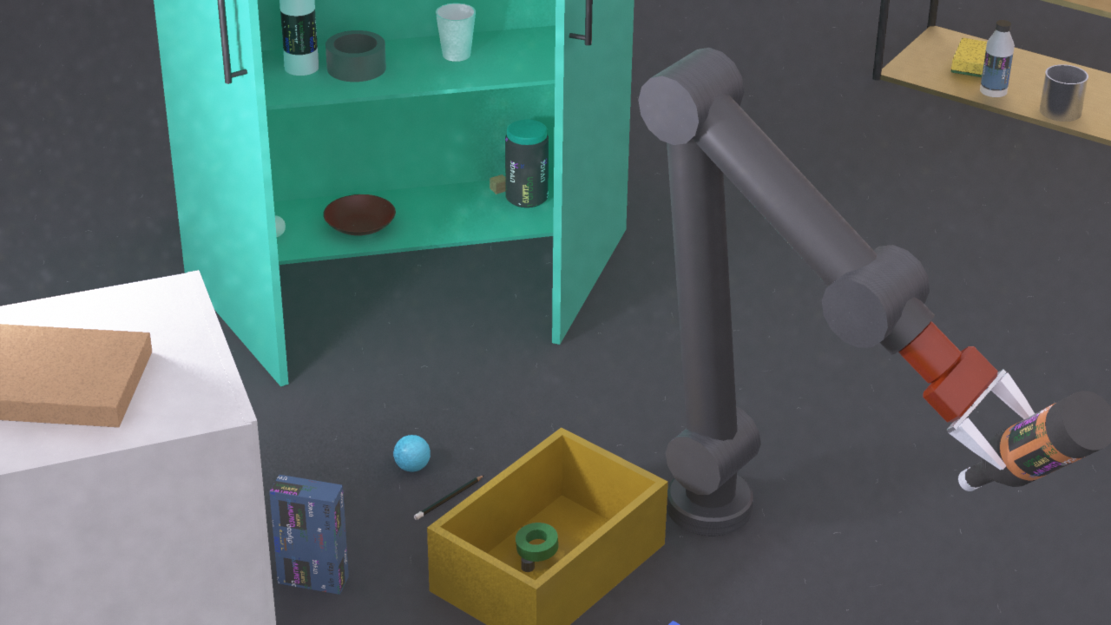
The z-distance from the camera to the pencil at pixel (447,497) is 3.05 m.
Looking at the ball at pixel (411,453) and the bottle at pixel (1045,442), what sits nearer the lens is the bottle.
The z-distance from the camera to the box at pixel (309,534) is 2.83 m.
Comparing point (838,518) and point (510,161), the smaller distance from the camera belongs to point (838,518).
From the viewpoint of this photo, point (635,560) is 2.92 m away.
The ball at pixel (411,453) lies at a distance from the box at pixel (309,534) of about 0.30 m.
